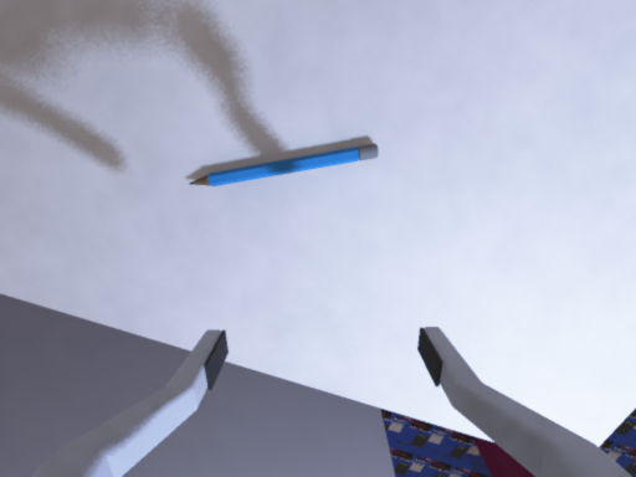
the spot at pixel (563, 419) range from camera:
24.7 cm
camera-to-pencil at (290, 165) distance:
17.7 cm
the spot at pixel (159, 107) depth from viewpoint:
17.6 cm
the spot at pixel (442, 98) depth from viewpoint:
17.1 cm
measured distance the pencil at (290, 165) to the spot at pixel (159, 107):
9.2 cm
